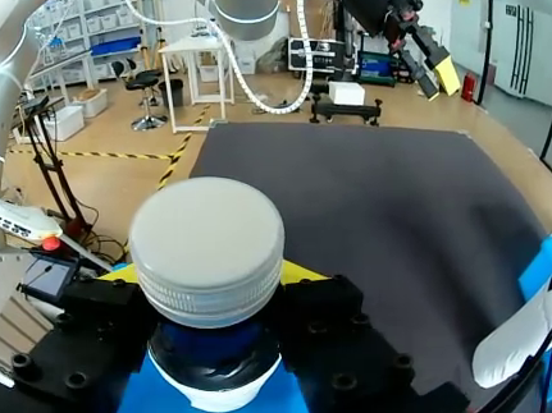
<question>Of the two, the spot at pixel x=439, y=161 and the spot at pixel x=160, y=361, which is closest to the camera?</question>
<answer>The spot at pixel x=160, y=361 is closer.</answer>
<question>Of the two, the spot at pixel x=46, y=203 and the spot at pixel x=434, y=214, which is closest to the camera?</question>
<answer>The spot at pixel x=434, y=214 is closer.</answer>
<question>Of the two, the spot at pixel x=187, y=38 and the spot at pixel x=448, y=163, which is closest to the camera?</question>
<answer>The spot at pixel x=448, y=163 is closer.</answer>
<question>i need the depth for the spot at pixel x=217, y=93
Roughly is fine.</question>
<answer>About 267 cm from the camera.</answer>
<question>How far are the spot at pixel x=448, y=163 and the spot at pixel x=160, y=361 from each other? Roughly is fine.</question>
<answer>roughly 58 cm</answer>
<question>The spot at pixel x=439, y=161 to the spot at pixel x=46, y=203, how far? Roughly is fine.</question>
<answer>That's roughly 194 cm.</answer>
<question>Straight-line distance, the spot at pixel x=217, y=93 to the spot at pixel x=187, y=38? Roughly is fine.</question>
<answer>That's roughly 78 cm.</answer>
